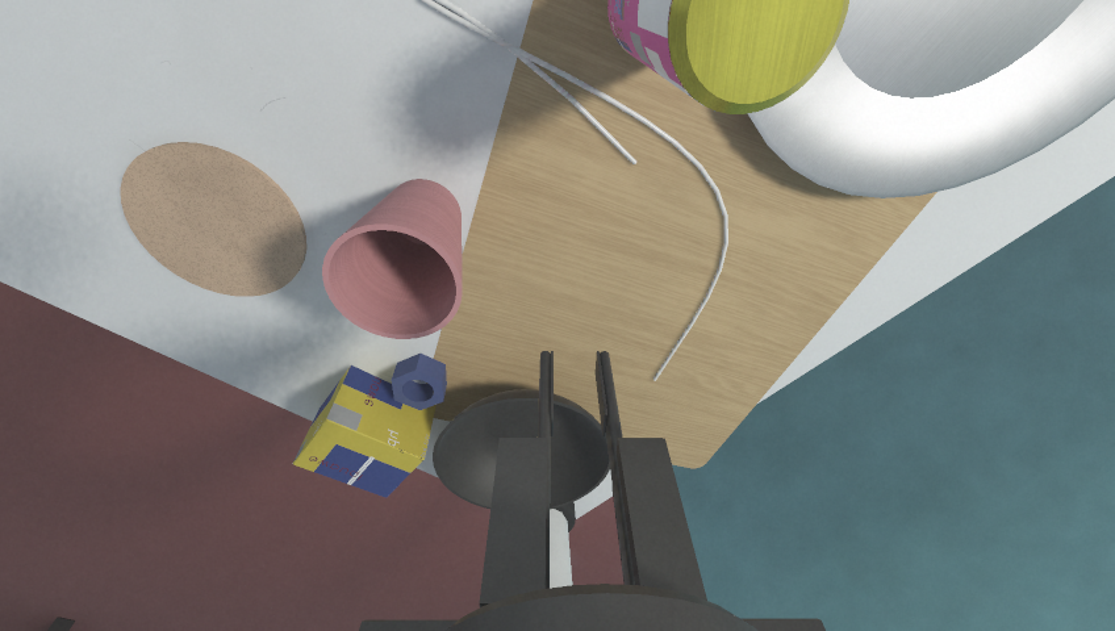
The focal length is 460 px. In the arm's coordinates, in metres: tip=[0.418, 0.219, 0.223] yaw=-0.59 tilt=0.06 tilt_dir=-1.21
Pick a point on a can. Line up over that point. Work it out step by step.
Can: pixel (730, 45)
Going straight down, the gripper lands at: (555, 211)
Error right in the picture ≈ 0.043 m
Error up in the picture ≈ 0.108 m
Picture right, in the arm's axes = (cos(yaw), sin(yaw)) = (cos(-0.59), sin(-0.59)) = (0.831, -0.556)
Picture up, in the arm's axes = (-sin(yaw), cos(yaw)) = (0.556, 0.831)
Move = error right * picture right + error up * picture up = 0.043 * (0.831, -0.556) + 0.108 * (0.556, 0.831) = (0.096, 0.066) m
Target = tip + move = (0.418, 0.219) + (0.096, 0.066) = (0.514, 0.285) m
Distance to move = sqrt(0.096^2 + 0.066^2) = 0.116 m
Already lined up (within 0.02 m)? 0.116 >= 0.02, so no
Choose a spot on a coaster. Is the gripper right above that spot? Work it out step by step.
Coaster: pixel (213, 218)
Going straight down, the gripper lands at: (555, 211)
Error right in the picture ≈ -0.216 m
Error up in the picture ≈ -0.001 m
Picture right, in the arm's axes = (cos(yaw), sin(yaw)) = (cos(-0.59), sin(-0.59)) = (0.831, -0.556)
Picture up, in the arm's axes = (-sin(yaw), cos(yaw)) = (0.556, 0.831)
Move = error right * picture right + error up * picture up = -0.216 * (0.831, -0.556) + (-0.001) * (0.556, 0.831) = (-0.180, 0.119) m
Target = tip + move = (0.418, 0.219) + (-0.180, 0.119) = (0.238, 0.338) m
Distance to move = sqrt((-0.180)^2 + 0.119^2) = 0.216 m
Lined up (within 0.02 m)? 0.216 >= 0.02, so no
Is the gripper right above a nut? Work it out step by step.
Nut: pixel (414, 389)
Going straight down, the gripper lands at: (555, 211)
Error right in the picture ≈ -0.114 m
Error up in the picture ≈ -0.151 m
Picture right, in the arm's axes = (cos(yaw), sin(yaw)) = (cos(-0.59), sin(-0.59)) = (0.831, -0.556)
Picture up, in the arm's axes = (-sin(yaw), cos(yaw)) = (0.556, 0.831)
Move = error right * picture right + error up * picture up = -0.114 * (0.831, -0.556) + (-0.151) * (0.556, 0.831) = (-0.179, -0.062) m
Target = tip + move = (0.418, 0.219) + (-0.179, -0.062) = (0.239, 0.157) m
Distance to move = sqrt((-0.179)^2 + (-0.062)^2) = 0.189 m
Lined up (within 0.02 m)? 0.189 >= 0.02, so no
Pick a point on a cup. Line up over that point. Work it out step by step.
Cup: pixel (400, 266)
Going straight down, the gripper lands at: (555, 211)
Error right in the picture ≈ -0.097 m
Error up in the picture ≈ -0.022 m
Picture right, in the arm's axes = (cos(yaw), sin(yaw)) = (cos(-0.59), sin(-0.59)) = (0.831, -0.556)
Picture up, in the arm's axes = (-sin(yaw), cos(yaw)) = (0.556, 0.831)
Move = error right * picture right + error up * picture up = -0.097 * (0.831, -0.556) + (-0.022) * (0.556, 0.831) = (-0.093, 0.036) m
Target = tip + move = (0.418, 0.219) + (-0.093, 0.036) = (0.325, 0.255) m
Distance to move = sqrt((-0.093)^2 + 0.036^2) = 0.100 m
Already lined up (within 0.02 m)? 0.100 >= 0.02, so no
